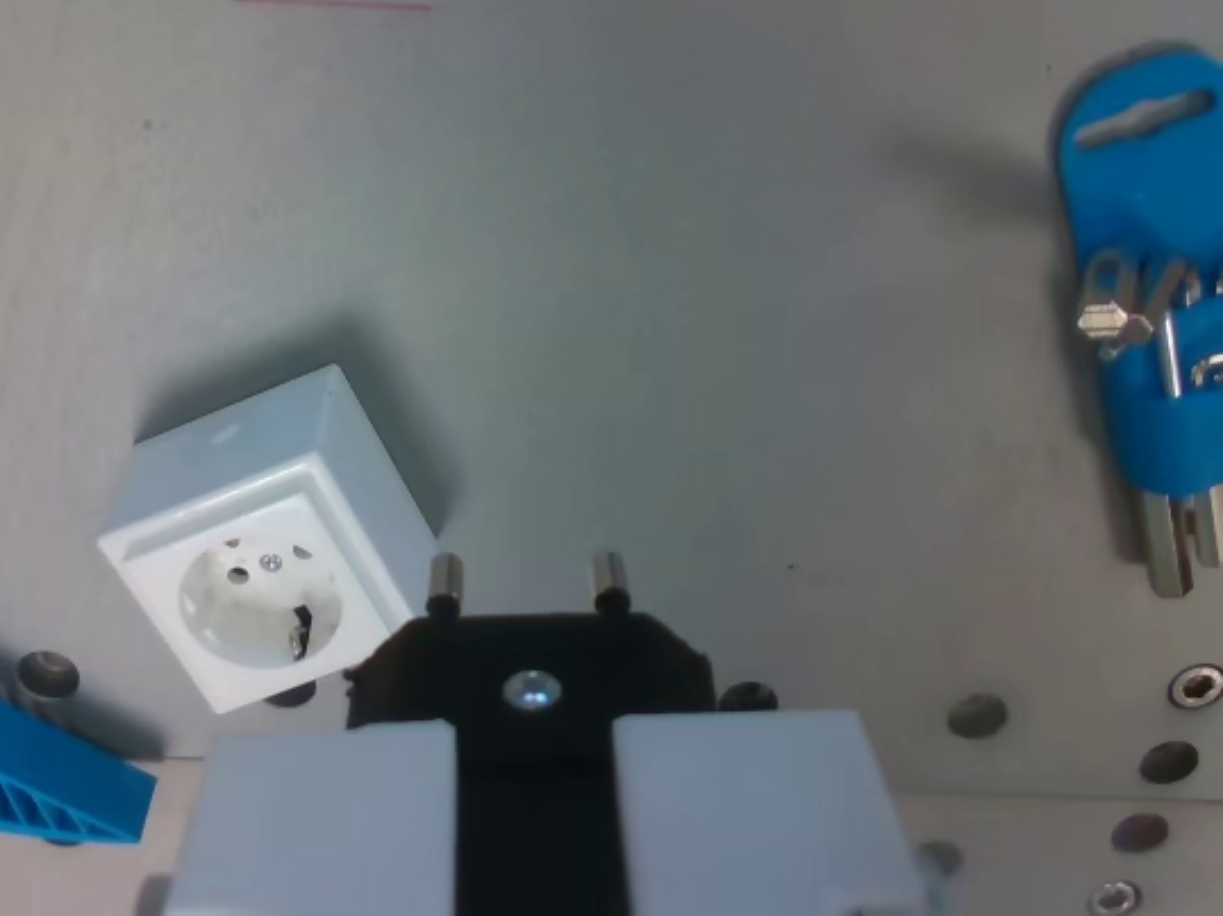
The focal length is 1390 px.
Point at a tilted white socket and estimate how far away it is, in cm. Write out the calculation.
Location: (271, 542)
Edge pixels: (197, 418), (340, 672)
Apparent size = √((340 − 197)² + (672 − 418)²) = 291 px
Physical size ≈ 7.6 cm
Distance from the camera = focal length × physical size / apparent size = 1390 × 7.6 / 291 = 36.3 cm
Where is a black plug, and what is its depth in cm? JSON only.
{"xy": [530, 667], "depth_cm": 11.7}
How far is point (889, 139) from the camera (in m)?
0.339
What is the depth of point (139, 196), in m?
0.345
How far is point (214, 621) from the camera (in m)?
0.354
